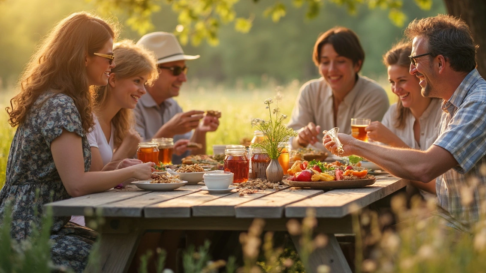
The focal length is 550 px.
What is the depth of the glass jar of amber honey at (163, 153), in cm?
417.2
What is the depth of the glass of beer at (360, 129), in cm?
413.7
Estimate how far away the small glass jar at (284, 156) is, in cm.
363.3
